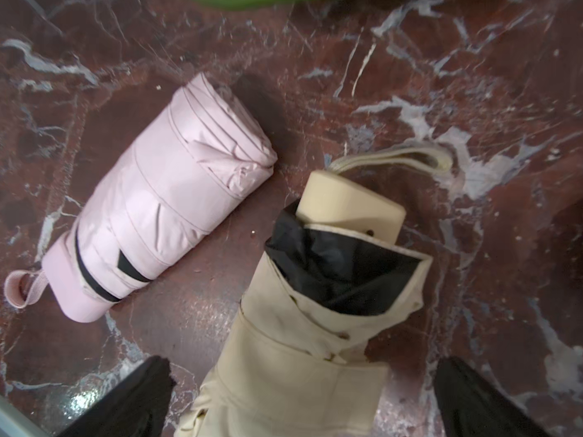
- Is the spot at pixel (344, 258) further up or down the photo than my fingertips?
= up
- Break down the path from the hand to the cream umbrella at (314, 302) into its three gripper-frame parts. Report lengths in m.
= right by 0.004 / up by 0.013 / forward by 0.015
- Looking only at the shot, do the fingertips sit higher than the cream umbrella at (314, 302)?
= no
